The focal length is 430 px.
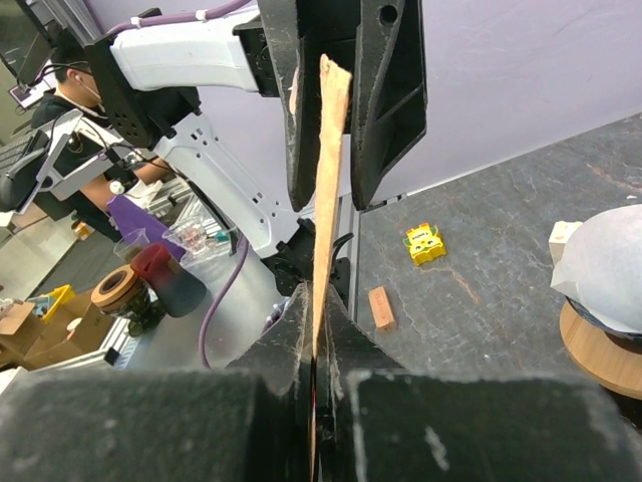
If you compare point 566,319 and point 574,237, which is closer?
point 574,237

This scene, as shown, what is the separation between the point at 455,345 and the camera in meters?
0.506

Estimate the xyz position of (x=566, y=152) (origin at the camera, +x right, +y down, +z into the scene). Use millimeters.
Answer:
(385, -139, 676)

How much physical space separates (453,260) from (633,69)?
44.5cm

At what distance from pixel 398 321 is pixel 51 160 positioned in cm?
53.2

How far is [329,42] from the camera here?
212 mm

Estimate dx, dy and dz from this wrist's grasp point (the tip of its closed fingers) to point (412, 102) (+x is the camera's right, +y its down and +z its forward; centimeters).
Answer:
(4.8, -8.7, 6.9)

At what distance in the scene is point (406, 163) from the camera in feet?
2.757

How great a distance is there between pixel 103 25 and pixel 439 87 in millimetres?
591

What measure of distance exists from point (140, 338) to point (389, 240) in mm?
528

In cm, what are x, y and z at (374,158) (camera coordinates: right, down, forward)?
(2.4, -3.6, 19.0)

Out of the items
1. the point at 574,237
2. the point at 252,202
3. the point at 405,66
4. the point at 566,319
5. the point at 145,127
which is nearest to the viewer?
the point at 405,66

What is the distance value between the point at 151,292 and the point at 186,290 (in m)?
0.102

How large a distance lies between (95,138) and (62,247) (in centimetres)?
443.3

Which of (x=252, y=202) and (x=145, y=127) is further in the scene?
(x=252, y=202)

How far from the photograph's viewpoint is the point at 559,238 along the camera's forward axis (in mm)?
449

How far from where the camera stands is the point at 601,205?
56.1cm

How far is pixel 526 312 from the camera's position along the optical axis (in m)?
0.495

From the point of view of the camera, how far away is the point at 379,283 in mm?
651

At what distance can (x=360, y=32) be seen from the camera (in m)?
0.182

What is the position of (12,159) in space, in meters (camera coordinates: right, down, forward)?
(-0.481, -0.128, 0.672)

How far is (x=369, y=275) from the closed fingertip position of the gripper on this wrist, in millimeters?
534

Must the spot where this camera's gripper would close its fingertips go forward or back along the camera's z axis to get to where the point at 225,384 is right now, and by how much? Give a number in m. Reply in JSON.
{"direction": "back", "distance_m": 0.116}

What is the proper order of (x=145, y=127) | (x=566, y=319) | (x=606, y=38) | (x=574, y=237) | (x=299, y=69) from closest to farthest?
(x=299, y=69) → (x=574, y=237) → (x=566, y=319) → (x=145, y=127) → (x=606, y=38)

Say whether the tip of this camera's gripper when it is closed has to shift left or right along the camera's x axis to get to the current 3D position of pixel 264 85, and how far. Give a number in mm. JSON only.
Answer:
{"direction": "left", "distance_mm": 44}

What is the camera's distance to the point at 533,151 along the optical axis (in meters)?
0.714

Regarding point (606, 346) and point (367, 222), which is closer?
point (606, 346)
